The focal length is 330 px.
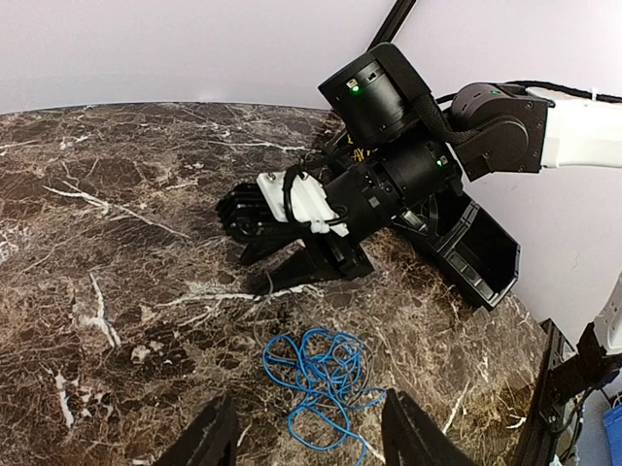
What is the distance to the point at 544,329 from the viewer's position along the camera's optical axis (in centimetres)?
55.5

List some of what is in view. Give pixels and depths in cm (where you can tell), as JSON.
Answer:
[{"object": "marble counter", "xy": [117, 242], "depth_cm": 27.5}, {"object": "black bin", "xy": [477, 257]}]

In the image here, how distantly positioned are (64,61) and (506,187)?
32.41 inches

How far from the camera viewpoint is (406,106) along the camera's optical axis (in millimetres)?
222

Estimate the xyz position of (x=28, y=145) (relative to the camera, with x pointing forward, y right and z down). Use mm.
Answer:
(291, -324, -106)

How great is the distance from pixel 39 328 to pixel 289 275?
211mm

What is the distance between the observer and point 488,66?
570 mm

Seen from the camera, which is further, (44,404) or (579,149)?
(579,149)

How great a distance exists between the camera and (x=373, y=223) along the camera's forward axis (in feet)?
0.856

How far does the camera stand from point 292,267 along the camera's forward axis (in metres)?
0.276

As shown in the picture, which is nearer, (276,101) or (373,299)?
(373,299)

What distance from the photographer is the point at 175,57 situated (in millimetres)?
463

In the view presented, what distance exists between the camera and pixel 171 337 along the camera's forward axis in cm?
24.2

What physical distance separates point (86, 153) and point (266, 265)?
0.825ft

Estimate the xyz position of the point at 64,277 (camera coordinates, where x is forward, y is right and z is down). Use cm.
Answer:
(22.7, -19.8, 3.6)

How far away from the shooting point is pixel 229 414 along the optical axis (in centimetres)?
8.0

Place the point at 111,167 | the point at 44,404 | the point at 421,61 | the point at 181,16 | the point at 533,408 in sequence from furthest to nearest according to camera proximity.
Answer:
the point at 421,61
the point at 181,16
the point at 533,408
the point at 111,167
the point at 44,404

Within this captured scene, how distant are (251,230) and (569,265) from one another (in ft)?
2.221
